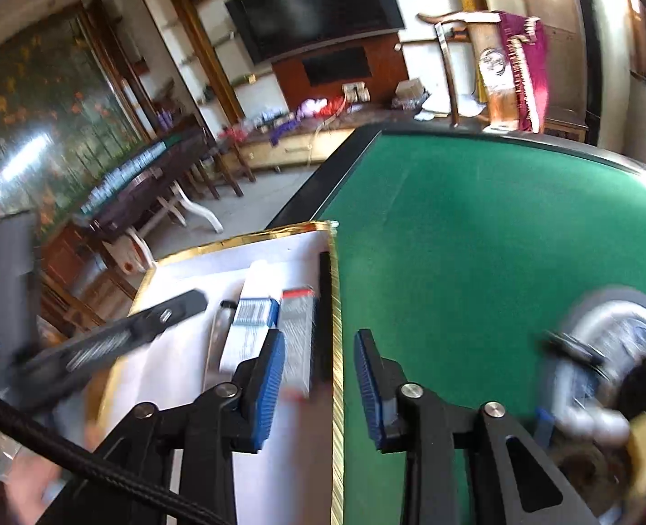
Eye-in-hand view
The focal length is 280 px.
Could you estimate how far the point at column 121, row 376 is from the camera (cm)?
21.6 cm
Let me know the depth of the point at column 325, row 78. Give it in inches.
70.5 in
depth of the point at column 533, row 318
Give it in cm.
18.4 cm
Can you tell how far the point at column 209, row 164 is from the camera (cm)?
229.1 cm
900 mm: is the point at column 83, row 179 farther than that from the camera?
Yes
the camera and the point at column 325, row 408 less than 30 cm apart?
Yes
